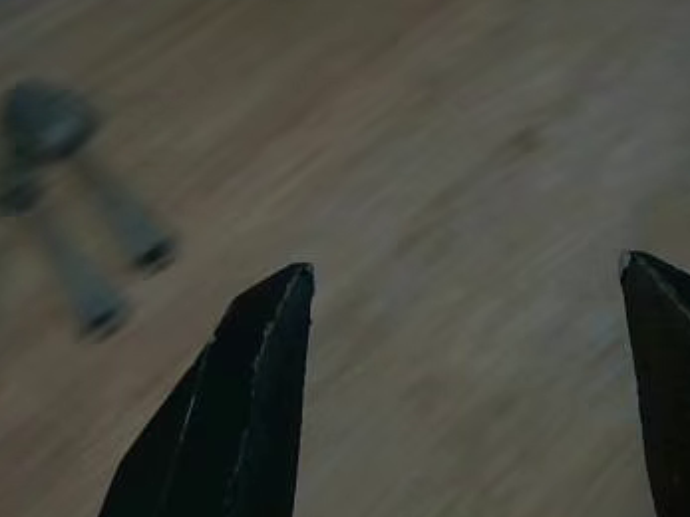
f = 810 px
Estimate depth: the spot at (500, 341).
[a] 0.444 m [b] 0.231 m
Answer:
[b] 0.231 m
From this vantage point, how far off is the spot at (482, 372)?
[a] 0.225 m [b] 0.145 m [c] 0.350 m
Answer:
[a] 0.225 m
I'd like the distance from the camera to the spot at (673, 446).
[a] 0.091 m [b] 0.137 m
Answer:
[a] 0.091 m
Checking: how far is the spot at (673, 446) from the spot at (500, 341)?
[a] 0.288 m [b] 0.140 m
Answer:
[b] 0.140 m
